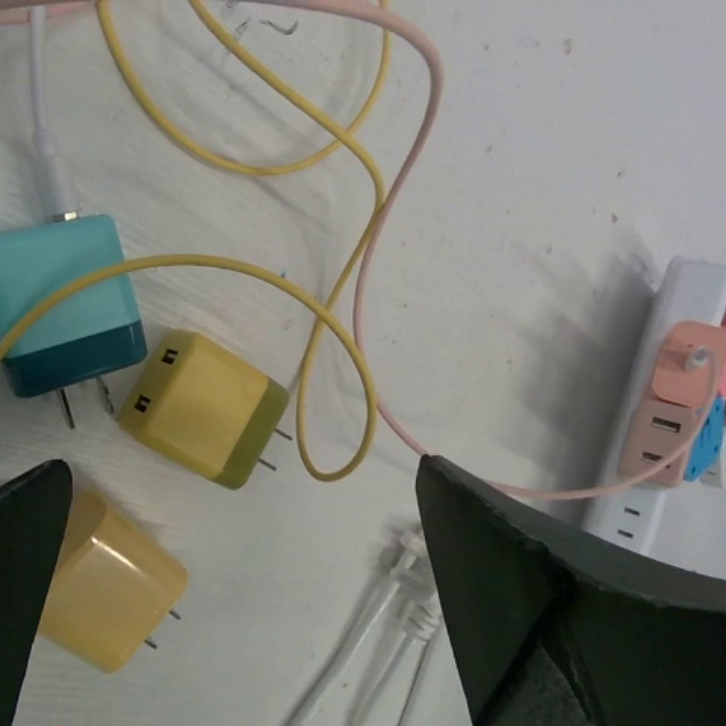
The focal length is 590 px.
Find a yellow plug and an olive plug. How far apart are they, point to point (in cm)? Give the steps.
Yellow plug: at (109, 581), depth ≈ 18.2 cm
Olive plug: at (203, 406), depth ≈ 19.1 cm
Gap in the image plane ≈ 6.1 cm
Depth gap = 19.1 - 18.2 = 0.9 cm
Straight-line distance = √(gap in the image plane² + depth gap²) = √(6.1² + 0.9²) = 6.2 cm
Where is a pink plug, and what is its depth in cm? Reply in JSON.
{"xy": [676, 397], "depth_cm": 28.6}
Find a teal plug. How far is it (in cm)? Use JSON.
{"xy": [65, 328], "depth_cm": 16.2}
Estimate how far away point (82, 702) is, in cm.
21.2
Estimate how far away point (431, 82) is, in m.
0.244
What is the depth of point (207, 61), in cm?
20.1
